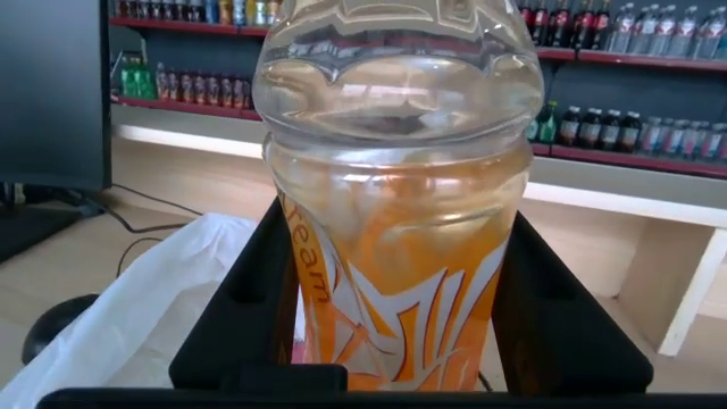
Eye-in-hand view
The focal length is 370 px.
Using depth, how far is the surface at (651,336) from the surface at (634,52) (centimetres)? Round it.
156
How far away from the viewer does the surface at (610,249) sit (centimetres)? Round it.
51
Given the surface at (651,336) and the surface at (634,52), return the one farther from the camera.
surface at (634,52)
